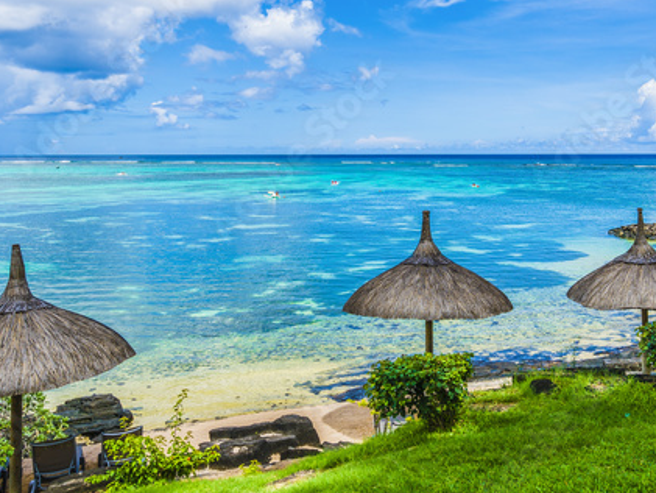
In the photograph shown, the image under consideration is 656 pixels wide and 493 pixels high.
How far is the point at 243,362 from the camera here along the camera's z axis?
1272 centimetres

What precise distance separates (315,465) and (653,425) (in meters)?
3.17

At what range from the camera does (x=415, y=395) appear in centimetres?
613

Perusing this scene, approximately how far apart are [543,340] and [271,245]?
1543 cm

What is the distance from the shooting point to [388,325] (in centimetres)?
1517

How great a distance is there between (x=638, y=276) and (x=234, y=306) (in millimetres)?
11473

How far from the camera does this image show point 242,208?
137ft

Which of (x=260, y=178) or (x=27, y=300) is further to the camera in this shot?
(x=260, y=178)

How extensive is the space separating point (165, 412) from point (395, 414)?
5105 millimetres

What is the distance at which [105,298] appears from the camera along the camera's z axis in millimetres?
18354

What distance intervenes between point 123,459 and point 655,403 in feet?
18.6

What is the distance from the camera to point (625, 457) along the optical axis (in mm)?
4637

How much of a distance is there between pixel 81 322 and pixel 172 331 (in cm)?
875

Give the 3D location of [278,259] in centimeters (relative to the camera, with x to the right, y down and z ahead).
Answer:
(-153, 30, 2345)

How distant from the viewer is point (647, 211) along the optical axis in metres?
34.2

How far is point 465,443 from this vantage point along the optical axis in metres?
5.65

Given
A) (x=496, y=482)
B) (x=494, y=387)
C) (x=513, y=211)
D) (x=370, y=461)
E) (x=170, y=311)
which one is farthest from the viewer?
(x=513, y=211)

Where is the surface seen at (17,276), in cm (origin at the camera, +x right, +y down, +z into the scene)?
(-273, 19, 640)

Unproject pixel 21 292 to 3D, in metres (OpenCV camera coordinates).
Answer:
(-2.70, 0.33, 6.42)

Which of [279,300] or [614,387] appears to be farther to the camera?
[279,300]

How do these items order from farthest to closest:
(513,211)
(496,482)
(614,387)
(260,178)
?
1. (260,178)
2. (513,211)
3. (614,387)
4. (496,482)

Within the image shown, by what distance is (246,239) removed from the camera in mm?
28439

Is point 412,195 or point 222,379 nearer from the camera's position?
point 222,379
